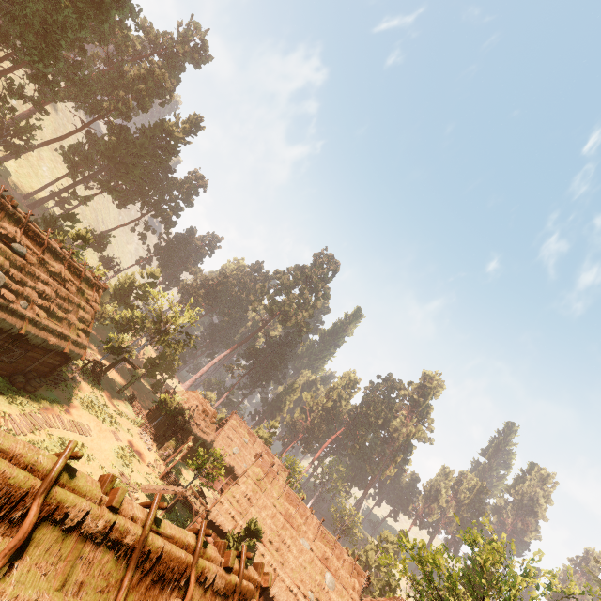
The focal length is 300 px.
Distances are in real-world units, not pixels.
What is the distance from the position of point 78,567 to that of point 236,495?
67.9ft

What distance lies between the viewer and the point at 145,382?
5325cm

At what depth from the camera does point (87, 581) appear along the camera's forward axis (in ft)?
16.9

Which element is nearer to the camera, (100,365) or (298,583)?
(298,583)

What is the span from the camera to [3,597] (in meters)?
4.12

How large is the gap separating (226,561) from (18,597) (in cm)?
481

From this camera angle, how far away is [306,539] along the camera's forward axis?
2341cm

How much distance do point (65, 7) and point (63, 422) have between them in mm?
36340

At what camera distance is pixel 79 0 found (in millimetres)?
28297

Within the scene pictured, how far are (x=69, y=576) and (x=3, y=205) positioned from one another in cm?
1966

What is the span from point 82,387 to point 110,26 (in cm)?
4632

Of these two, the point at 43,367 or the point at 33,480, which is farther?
the point at 43,367

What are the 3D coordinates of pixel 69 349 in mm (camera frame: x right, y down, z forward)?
(-16935, 3607, 21984)

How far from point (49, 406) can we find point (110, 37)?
4895 cm

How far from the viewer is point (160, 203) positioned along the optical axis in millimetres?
61812

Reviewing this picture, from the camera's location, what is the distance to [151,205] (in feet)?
199

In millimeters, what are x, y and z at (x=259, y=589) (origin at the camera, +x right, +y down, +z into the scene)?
(-1194, 8438, 8781)

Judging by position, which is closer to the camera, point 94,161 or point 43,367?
point 43,367

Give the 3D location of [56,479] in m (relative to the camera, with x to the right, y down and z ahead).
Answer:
(-4.10, 3.01, 5.05)

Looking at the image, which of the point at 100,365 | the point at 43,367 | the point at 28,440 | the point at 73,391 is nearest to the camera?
the point at 28,440

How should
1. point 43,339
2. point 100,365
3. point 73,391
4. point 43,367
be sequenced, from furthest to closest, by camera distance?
point 100,365 → point 73,391 → point 43,367 → point 43,339

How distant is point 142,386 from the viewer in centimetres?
4981

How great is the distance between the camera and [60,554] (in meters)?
4.92
